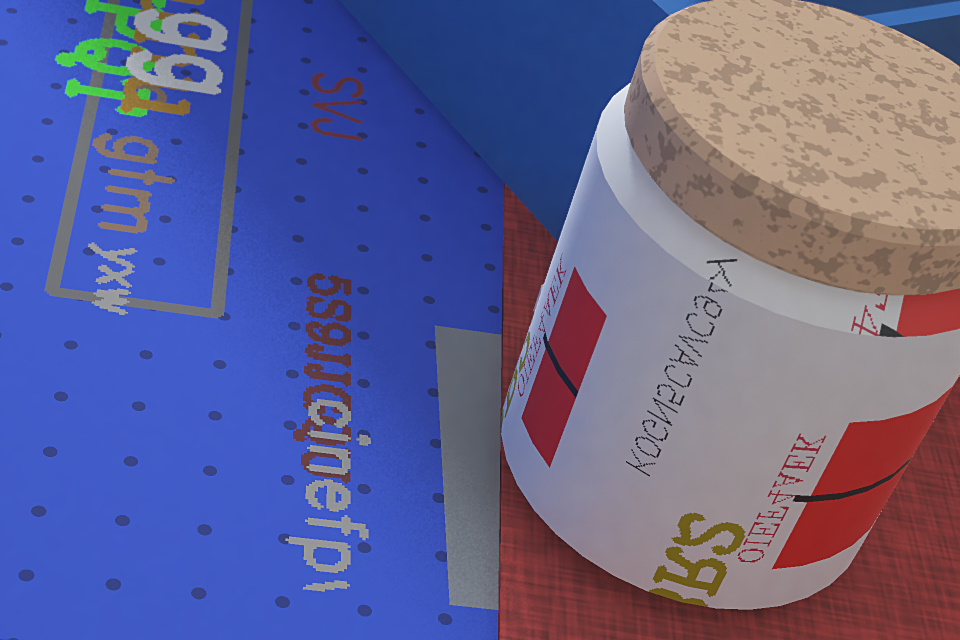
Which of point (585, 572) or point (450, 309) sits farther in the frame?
point (450, 309)

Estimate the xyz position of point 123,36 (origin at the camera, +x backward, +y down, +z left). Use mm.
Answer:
(-453, -78, 98)

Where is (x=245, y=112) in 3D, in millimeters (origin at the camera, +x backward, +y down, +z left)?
(-440, -55, 63)

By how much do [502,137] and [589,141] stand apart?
1.46 inches

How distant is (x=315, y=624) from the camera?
1.043ft

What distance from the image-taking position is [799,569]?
13.08 inches

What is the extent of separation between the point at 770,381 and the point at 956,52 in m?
0.163

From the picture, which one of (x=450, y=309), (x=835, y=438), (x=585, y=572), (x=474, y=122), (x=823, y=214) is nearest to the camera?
(x=823, y=214)

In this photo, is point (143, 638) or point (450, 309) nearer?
point (143, 638)

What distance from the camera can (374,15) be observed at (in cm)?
47.7

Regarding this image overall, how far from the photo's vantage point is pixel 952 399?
16.36 inches

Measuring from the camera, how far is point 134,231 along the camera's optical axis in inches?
15.46

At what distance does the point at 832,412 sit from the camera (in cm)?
30.0

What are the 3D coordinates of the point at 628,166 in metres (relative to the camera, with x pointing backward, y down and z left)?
(-0.304, -0.028, -0.027)

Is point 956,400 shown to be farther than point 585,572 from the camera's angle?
Yes

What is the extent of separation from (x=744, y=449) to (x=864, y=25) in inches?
3.61

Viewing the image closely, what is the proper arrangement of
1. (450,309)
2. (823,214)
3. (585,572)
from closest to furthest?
(823,214) < (585,572) < (450,309)

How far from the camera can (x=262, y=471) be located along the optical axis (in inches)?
13.57

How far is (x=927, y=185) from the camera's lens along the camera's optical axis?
0.291 m

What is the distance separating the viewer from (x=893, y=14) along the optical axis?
1.314ft

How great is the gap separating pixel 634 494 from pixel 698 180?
69mm

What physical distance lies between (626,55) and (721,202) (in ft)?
0.370

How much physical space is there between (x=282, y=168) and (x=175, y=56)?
54 millimetres
